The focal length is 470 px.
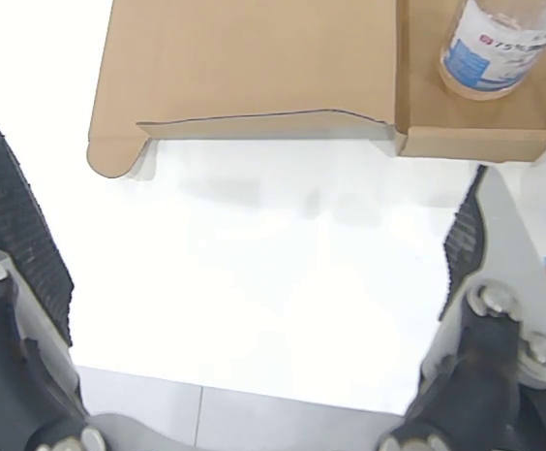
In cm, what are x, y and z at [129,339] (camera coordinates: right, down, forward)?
(-12.0, 9.4, 39.8)

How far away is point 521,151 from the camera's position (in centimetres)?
32.5

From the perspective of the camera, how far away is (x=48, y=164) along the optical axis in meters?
0.426

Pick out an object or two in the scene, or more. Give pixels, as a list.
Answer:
- clear bottle (525, 4)

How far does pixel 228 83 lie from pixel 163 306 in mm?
192

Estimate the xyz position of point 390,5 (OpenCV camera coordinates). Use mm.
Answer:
(86, -158, 317)

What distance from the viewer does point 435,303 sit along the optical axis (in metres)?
0.362

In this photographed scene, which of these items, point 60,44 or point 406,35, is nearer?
point 406,35

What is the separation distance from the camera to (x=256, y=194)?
15.39 inches

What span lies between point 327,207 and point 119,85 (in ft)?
0.719

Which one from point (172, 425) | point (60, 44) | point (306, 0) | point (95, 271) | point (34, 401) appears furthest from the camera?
point (172, 425)

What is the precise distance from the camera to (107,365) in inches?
15.70

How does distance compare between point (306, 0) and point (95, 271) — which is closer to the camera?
point (306, 0)

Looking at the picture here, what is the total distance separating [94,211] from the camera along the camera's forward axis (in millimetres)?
414

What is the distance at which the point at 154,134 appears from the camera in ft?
1.223

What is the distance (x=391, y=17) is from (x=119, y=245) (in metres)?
0.290

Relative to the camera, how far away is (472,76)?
32.4 centimetres

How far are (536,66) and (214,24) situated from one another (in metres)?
0.269
